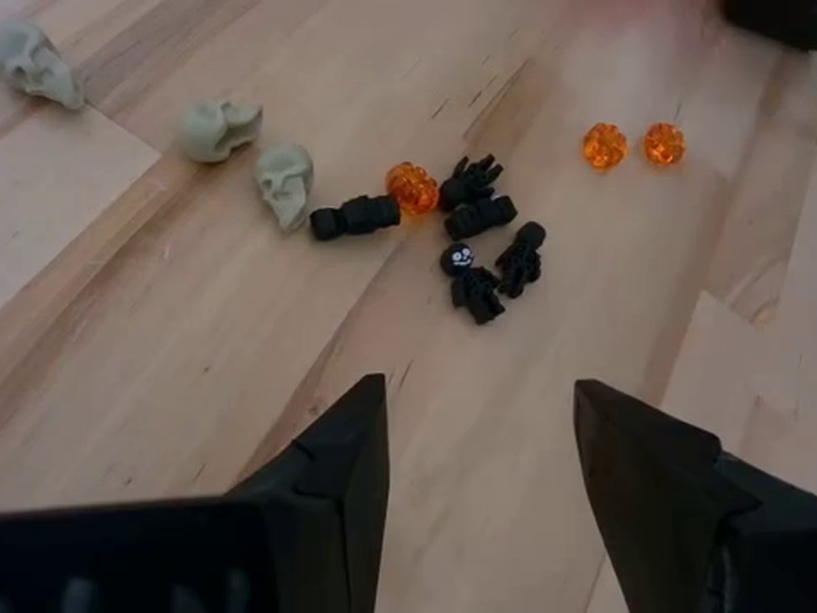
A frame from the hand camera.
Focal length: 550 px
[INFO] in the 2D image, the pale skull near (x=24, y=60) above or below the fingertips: above
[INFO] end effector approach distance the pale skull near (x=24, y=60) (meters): 0.109
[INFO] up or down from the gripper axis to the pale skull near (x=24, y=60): up
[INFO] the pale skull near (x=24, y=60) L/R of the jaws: left
